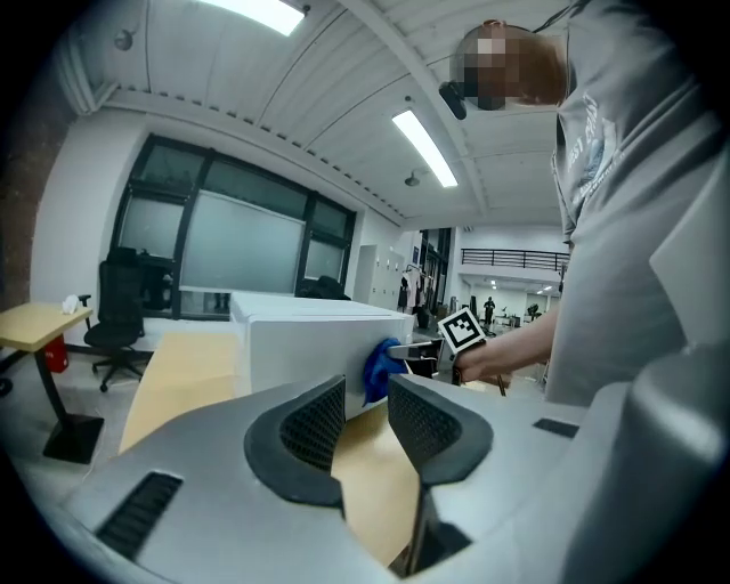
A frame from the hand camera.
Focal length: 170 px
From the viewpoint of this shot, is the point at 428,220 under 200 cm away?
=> no
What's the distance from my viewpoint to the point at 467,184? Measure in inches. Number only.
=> 87.2
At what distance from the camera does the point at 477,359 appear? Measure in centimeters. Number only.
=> 26.4
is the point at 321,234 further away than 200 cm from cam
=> yes
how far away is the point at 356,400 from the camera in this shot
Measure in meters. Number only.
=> 0.349
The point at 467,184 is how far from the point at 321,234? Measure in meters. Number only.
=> 2.548
